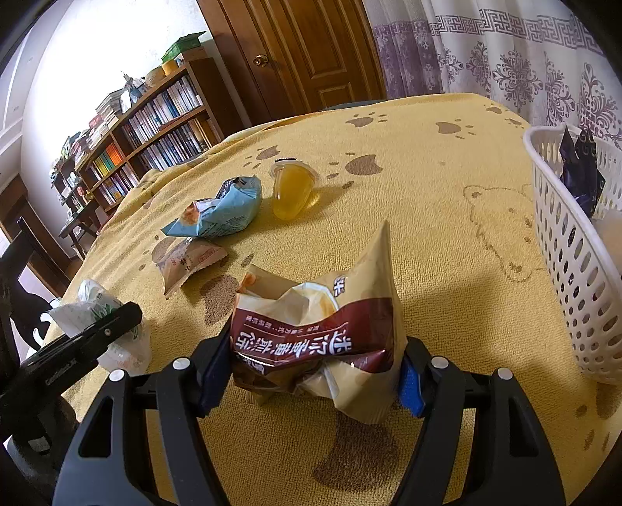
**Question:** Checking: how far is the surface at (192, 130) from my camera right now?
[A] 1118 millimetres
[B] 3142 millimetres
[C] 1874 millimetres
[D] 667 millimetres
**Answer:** A

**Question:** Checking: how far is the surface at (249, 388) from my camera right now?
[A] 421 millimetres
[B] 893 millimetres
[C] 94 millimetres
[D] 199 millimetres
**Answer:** C

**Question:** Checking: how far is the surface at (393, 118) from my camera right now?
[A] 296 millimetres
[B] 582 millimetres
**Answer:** A

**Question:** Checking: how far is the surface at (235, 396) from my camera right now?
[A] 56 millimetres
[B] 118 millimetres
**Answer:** B

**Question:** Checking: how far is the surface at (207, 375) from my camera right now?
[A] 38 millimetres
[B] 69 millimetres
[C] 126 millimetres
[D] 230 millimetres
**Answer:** B

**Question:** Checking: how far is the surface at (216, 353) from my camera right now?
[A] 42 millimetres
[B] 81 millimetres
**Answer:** B

